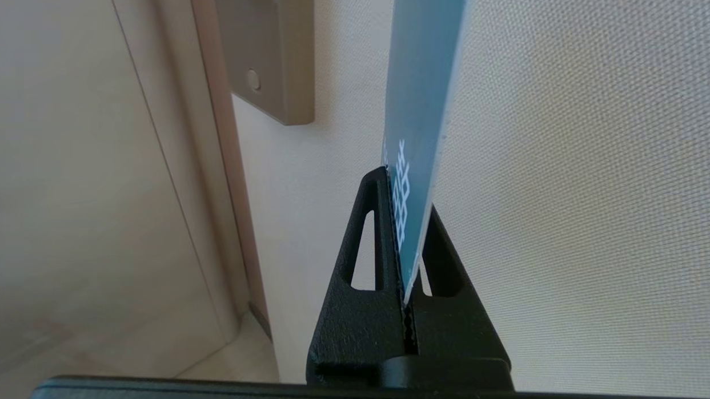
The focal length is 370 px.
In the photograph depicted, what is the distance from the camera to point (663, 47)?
0.088m

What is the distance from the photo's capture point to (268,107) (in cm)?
21.9

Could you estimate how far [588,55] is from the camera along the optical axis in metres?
0.100

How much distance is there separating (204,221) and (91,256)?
0.201 m

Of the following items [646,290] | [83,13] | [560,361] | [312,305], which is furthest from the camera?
[83,13]

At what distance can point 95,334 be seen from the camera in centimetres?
68.0

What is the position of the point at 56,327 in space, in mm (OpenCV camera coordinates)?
(-507, 217, 620)

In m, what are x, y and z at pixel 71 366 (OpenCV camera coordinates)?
(-0.527, 0.312, 0.680)

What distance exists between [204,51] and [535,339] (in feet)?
2.045

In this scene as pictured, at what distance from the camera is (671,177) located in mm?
98

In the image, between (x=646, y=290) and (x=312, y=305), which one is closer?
(x=646, y=290)

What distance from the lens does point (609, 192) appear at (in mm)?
111

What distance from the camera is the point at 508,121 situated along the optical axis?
126mm

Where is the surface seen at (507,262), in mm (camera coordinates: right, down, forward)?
(64, 26, 154)

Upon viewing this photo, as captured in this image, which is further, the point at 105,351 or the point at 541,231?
the point at 105,351

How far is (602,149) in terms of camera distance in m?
0.107

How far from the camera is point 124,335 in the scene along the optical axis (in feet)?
2.380

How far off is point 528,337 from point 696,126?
109 mm

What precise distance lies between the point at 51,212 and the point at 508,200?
63.0 cm

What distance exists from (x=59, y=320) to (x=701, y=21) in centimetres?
82.3

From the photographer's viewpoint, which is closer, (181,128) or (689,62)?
(689,62)

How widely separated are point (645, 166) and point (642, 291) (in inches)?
1.70

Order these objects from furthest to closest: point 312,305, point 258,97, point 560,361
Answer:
point 312,305 > point 258,97 > point 560,361
